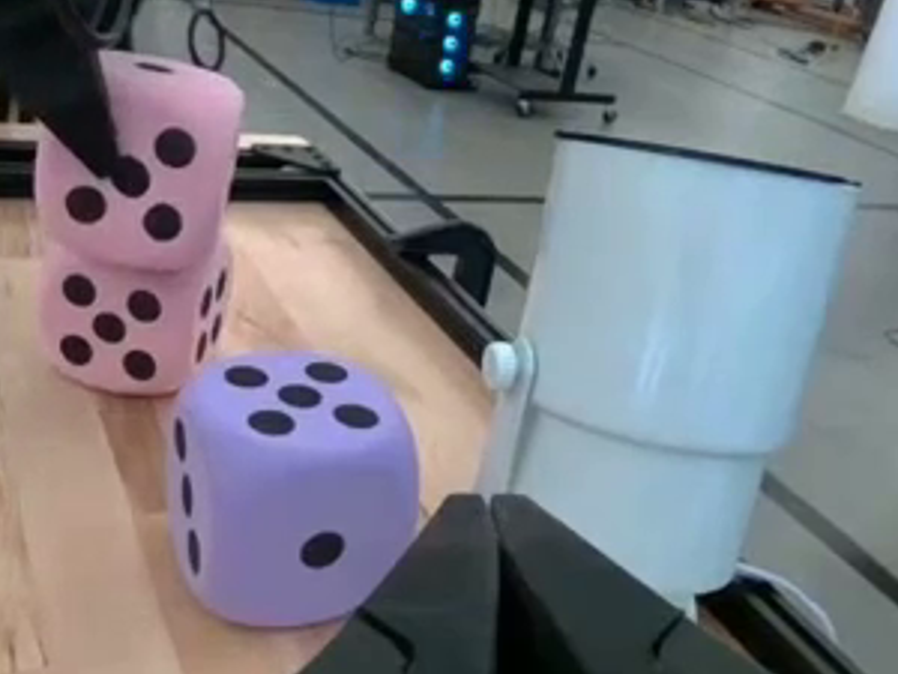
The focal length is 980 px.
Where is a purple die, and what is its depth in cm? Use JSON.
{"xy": [291, 441], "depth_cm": 34.0}
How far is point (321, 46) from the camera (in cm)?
523.1
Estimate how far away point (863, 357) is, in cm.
285.5
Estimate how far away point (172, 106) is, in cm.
42.6
